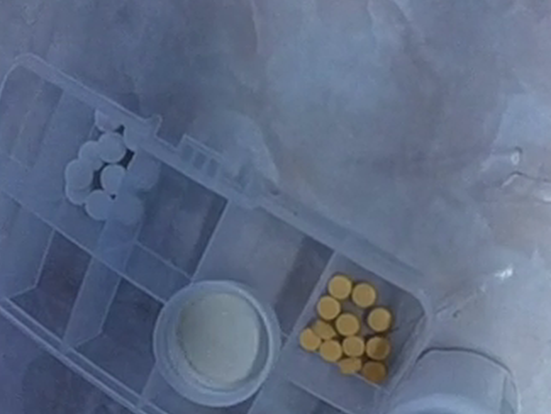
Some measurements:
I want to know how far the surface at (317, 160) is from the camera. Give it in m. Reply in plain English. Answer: Looking through the camera, the surface at (317, 160) is about 0.143 m away.
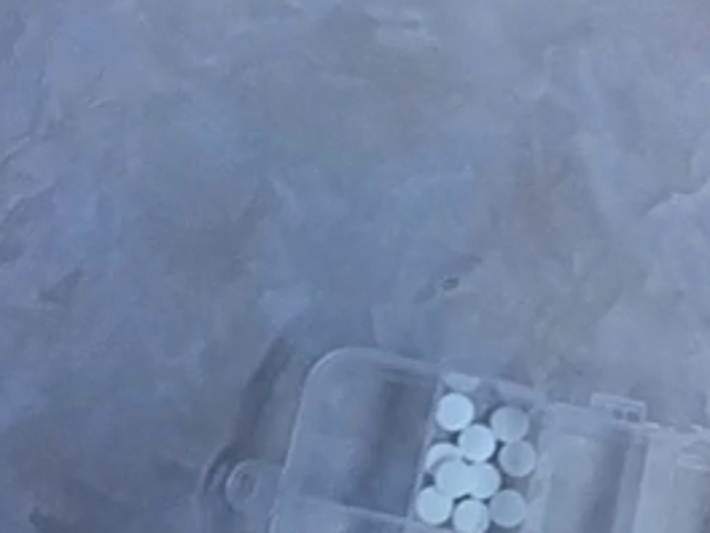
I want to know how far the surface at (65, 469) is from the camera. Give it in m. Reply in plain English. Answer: Looking through the camera, the surface at (65, 469) is about 0.204 m away.
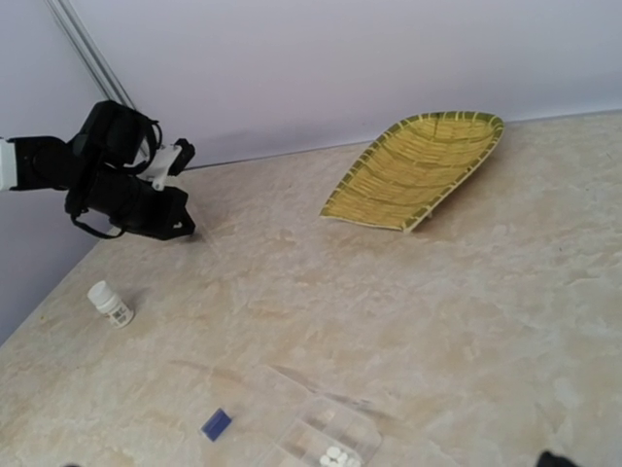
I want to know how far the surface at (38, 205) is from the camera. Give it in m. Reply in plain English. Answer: Looking through the camera, the surface at (38, 205) is about 0.827 m away.
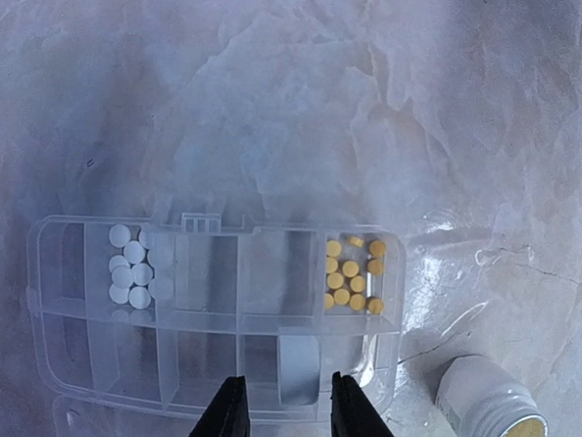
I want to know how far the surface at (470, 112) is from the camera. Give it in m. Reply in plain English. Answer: Looking through the camera, the surface at (470, 112) is about 0.121 m away.
